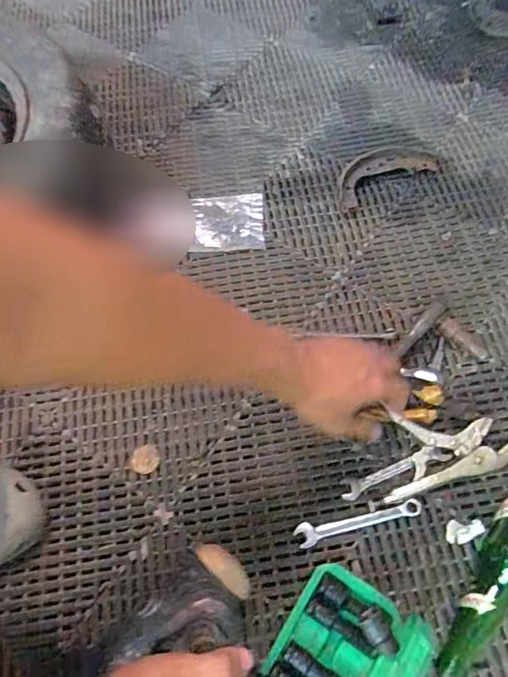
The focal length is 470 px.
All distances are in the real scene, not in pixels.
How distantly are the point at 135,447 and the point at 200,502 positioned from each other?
0.361 ft

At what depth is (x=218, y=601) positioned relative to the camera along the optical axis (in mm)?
413

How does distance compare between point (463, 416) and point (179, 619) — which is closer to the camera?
point (179, 619)

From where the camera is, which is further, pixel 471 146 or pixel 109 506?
pixel 471 146

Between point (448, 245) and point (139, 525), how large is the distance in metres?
0.587

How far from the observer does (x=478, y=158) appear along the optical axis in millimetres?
802

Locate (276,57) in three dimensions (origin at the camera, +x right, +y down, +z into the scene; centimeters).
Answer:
(4.6, -57.3, 96.3)

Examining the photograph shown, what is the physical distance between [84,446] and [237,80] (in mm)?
738

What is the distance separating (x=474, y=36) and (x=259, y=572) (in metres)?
1.051

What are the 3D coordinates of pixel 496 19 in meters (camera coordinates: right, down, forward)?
(0.489, -0.643, 0.954)

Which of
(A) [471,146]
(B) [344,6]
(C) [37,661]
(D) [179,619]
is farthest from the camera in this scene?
(B) [344,6]

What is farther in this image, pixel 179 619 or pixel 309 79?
pixel 309 79

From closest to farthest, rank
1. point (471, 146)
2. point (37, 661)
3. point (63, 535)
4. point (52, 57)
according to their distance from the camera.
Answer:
point (37, 661), point (63, 535), point (52, 57), point (471, 146)

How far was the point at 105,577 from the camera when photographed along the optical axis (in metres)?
0.543

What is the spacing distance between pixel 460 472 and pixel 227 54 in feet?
2.887

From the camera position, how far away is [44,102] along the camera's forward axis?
0.613 meters

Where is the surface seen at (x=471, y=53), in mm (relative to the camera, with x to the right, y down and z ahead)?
(424, -557, 924)

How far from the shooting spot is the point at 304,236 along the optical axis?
0.737 m

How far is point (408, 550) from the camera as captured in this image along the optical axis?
53.9 cm

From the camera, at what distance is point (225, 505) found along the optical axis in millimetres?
567

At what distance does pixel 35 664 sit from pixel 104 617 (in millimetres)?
78

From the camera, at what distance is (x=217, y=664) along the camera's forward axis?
357 mm

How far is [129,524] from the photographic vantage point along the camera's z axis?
564mm
